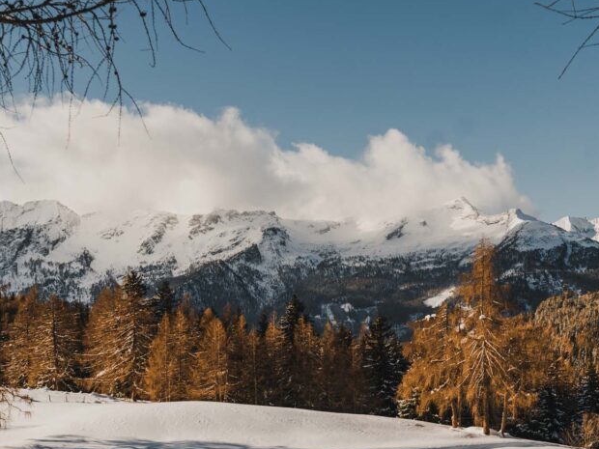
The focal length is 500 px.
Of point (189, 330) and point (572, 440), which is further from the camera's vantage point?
point (189, 330)

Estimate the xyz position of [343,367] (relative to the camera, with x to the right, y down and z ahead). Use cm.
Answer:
(353, 1138, 3901)

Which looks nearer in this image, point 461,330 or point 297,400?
point 461,330

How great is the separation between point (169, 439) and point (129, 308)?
17.2m

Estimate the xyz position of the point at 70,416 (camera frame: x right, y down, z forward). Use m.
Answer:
(-11.22, 9.53, 25.17)

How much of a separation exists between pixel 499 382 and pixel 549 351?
11.2ft

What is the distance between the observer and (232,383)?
36.9 metres

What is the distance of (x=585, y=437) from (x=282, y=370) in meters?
22.4

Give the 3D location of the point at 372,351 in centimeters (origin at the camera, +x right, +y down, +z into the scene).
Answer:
(630, 1100, 4214)

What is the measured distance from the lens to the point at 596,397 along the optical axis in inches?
1513

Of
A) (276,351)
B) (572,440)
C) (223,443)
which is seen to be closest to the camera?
(223,443)

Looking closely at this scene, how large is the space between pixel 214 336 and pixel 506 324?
69.4 ft

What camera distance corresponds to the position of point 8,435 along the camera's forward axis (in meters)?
23.5

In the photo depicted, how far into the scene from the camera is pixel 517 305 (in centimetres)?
2123

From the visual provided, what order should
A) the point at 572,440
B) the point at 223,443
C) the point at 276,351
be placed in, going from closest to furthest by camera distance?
the point at 223,443 < the point at 572,440 < the point at 276,351

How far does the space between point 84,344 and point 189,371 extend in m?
15.2

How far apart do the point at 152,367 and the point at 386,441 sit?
797 inches

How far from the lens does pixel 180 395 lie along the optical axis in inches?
1430

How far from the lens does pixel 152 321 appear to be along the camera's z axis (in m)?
38.5

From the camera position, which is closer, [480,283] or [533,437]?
[480,283]

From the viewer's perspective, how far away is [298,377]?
128 ft

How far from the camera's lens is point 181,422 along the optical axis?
22587 millimetres

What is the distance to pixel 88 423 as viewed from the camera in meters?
23.1
